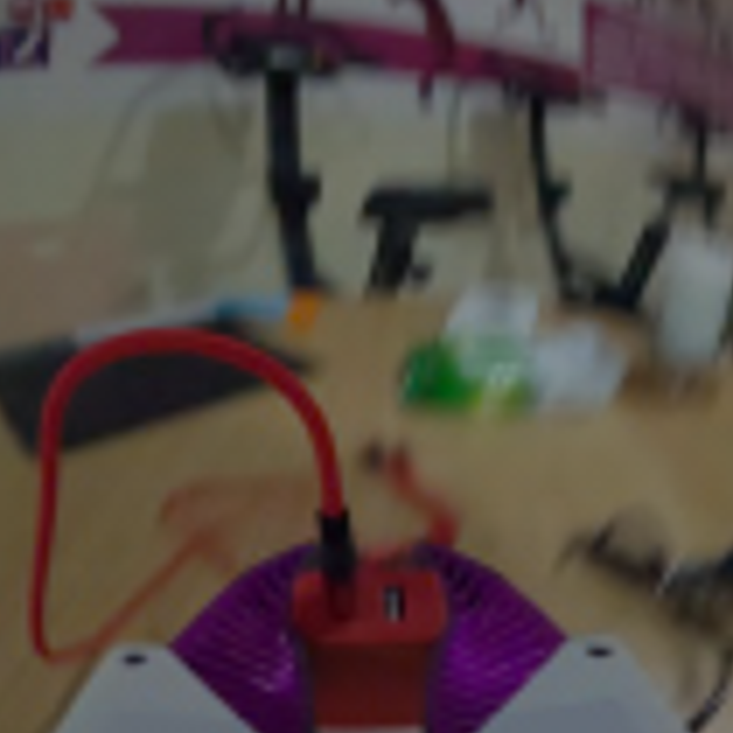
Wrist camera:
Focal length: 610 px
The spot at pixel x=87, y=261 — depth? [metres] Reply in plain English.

1.30m from the camera.

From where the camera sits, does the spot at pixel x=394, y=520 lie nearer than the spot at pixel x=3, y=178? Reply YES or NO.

YES

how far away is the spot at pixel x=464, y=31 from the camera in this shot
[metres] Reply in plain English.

Looks like 2.20m.

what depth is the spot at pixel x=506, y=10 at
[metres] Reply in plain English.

Roughly 2.26m from the viewpoint.

